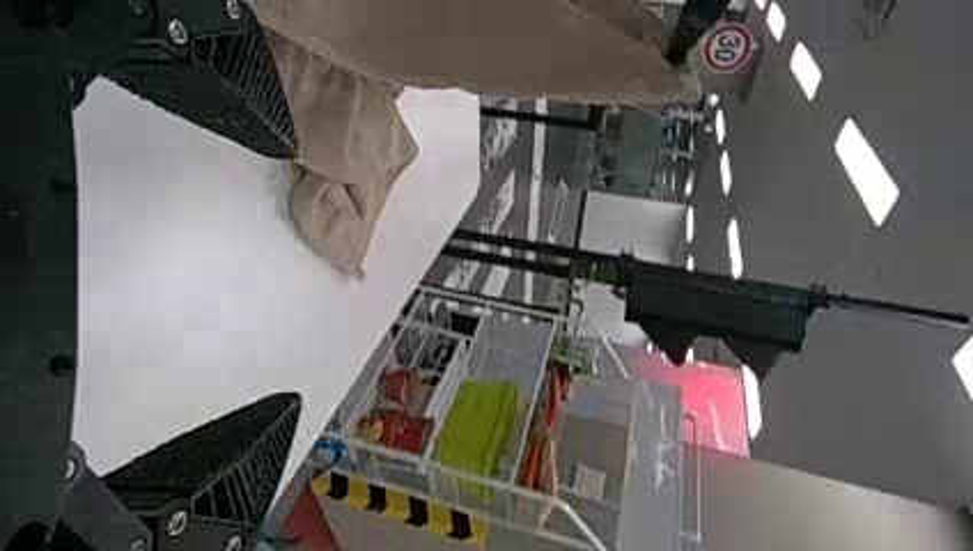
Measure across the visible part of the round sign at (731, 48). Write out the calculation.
Actual span: about 44.3 cm
Endpoints: (705, 48), (751, 48)
Span in pixels = 751 - 705 = 46 px
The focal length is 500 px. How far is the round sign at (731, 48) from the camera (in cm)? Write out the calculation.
Distance = focal length * actual span / span in pixels = 500 * 44.3 / 46 = 481.5 cm
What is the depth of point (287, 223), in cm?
44.1
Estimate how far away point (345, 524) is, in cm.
235.3
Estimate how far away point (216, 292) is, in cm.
37.6
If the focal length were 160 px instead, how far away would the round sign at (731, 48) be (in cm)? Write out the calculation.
Distance = focal length * actual span / span in pixels = 160 * 44.3 / 46 = 154.1 cm
